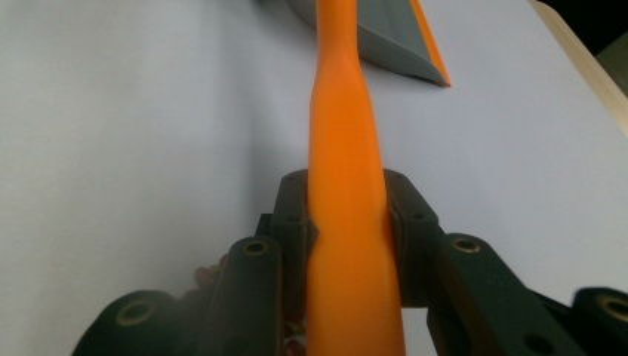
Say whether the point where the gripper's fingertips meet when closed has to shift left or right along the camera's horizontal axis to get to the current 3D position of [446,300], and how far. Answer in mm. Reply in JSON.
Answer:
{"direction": "right", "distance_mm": 18}

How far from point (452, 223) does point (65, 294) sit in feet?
0.575

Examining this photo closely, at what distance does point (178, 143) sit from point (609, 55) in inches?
62.87

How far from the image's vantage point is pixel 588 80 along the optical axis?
0.348 m

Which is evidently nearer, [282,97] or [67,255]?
[67,255]

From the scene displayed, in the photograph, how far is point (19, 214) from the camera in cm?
12.4

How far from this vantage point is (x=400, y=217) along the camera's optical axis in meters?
0.076

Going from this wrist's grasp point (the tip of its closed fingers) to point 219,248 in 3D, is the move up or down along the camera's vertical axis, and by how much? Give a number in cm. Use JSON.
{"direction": "down", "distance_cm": 2.3}

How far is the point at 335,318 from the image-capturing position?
0.224ft

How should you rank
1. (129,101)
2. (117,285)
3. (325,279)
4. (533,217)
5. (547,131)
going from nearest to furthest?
(325,279), (117,285), (129,101), (533,217), (547,131)

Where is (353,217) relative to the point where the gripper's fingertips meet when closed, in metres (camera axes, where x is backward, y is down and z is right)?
(0.033, 0.003, 0.001)

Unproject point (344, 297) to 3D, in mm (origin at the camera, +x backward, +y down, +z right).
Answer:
(-70, 26, 7)

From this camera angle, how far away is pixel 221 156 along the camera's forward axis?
0.526ft

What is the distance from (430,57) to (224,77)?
162 mm

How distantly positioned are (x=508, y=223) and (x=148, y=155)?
0.197 m

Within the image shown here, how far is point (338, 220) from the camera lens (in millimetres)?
80

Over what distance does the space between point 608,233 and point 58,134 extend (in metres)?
0.311

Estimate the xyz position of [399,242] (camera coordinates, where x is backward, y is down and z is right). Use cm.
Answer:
(-7.5, 1.5, 2.0)

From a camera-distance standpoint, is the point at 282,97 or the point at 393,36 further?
the point at 393,36

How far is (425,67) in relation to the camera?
22.7 cm

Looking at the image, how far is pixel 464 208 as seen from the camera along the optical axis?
0.182 metres

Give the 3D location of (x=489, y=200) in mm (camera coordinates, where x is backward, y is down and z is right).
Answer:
(-190, 14, 104)

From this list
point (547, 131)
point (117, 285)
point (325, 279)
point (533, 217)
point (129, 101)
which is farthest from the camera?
point (547, 131)

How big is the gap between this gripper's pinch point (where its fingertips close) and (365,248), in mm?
39

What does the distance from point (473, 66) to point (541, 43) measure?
124 mm

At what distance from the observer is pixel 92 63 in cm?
17.3

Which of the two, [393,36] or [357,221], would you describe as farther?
[393,36]
